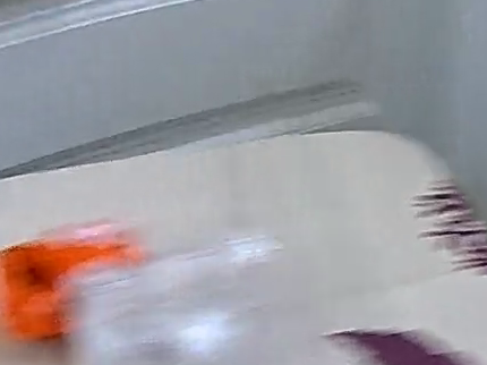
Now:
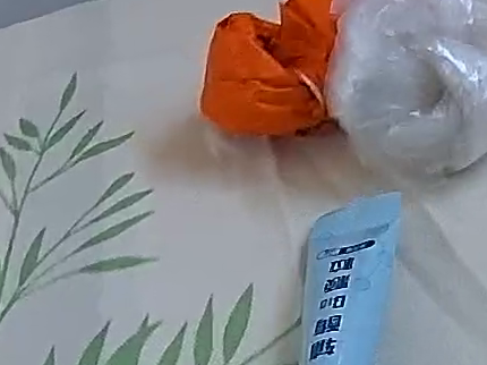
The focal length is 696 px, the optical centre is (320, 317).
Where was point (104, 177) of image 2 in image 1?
out of view
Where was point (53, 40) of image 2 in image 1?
out of view
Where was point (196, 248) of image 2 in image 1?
out of view
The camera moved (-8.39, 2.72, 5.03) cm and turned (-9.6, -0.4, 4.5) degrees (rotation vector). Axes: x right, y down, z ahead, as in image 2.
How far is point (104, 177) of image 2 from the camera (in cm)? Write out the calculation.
Same point in image 1: out of view, so can't triangulate
Depth by eye ~ 19.6 cm
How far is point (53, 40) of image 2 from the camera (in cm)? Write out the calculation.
Same point in image 1: out of view, so can't triangulate
Depth by eye ~ 26.5 cm
